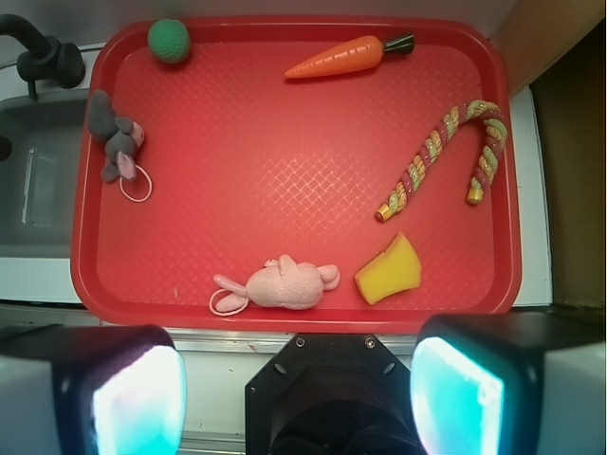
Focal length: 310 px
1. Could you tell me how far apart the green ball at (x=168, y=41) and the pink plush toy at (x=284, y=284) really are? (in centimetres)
About 27.3 cm
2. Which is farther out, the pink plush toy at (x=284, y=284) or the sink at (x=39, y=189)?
The sink
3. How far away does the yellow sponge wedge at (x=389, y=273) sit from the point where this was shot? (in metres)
About 0.287 m
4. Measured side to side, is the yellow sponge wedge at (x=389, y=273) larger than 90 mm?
No
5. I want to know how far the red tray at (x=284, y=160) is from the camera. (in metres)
About 0.318 m
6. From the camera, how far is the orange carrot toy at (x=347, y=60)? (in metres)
About 0.307 m
